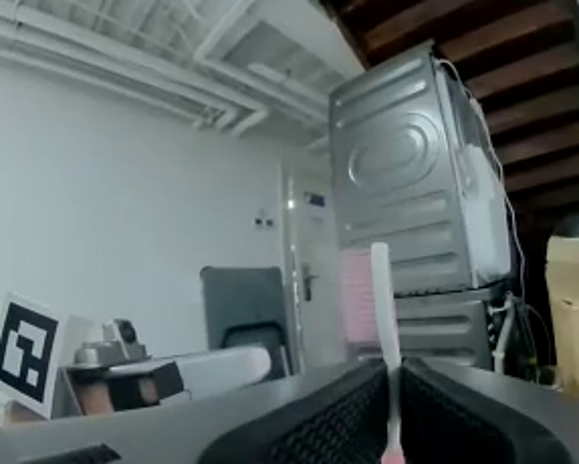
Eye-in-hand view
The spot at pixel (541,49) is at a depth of 1.1 meters.
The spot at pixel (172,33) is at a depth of 1.9 meters.
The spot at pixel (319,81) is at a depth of 2.2 meters.
